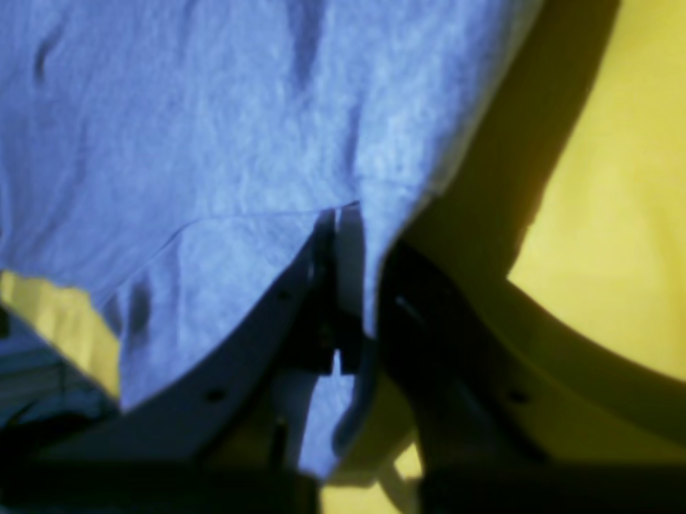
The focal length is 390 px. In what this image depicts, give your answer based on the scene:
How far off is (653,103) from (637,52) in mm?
11

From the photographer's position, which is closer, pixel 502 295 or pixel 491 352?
pixel 491 352

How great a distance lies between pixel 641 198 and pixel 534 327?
0.04 m

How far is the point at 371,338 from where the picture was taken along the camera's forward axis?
0.10 m

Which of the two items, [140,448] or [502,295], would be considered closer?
[140,448]

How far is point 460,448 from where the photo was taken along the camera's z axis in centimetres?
6.6

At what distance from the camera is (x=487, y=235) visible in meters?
0.10

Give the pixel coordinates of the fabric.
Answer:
(189, 130)

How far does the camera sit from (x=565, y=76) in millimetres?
86

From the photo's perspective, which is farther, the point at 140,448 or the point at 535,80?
the point at 535,80

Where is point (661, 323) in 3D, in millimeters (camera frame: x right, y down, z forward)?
(65, 13, 76)

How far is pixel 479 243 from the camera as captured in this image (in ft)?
0.33

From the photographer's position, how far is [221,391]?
61mm

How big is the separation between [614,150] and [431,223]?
4.3cm

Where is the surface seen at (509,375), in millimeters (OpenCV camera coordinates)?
(27, 19, 63)

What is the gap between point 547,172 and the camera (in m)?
0.09

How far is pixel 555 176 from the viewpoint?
88 millimetres
